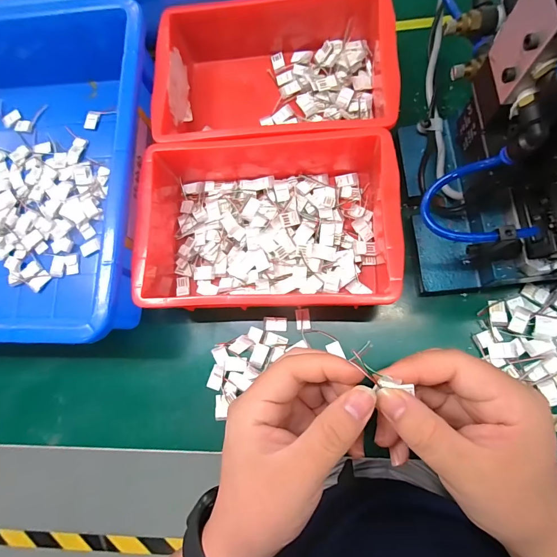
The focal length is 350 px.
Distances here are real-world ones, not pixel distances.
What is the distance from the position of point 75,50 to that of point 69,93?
0.161 ft

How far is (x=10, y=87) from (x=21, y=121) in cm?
4.7

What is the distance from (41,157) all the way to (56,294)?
141mm

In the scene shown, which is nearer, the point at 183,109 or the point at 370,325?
the point at 370,325

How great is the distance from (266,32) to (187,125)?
11.4cm

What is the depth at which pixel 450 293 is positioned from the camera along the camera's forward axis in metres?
0.283

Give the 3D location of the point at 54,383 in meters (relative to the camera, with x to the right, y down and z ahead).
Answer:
(-0.197, 0.092, 0.310)

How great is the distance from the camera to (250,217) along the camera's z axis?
309mm

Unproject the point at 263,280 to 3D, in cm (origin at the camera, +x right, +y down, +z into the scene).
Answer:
(-1.2, 0.2, 29.9)

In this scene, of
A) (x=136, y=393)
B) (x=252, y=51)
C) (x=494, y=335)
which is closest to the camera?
(x=494, y=335)

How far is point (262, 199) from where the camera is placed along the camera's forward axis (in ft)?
1.020

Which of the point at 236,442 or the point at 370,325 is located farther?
the point at 370,325

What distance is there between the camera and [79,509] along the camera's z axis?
133.1cm

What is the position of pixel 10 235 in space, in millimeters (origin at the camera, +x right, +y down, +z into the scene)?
(-251, -40, 333)

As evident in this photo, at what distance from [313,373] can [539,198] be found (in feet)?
0.631

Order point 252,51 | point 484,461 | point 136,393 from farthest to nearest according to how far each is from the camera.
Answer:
point 252,51 > point 136,393 > point 484,461

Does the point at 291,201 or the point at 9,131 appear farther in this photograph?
the point at 9,131

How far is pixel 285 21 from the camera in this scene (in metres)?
0.327

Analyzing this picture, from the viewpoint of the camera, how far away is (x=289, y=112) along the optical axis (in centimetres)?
33.0

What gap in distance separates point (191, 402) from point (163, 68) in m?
0.281

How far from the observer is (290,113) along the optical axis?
12.96 inches

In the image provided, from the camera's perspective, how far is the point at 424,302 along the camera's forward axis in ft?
0.956

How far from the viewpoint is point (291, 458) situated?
7.30 inches
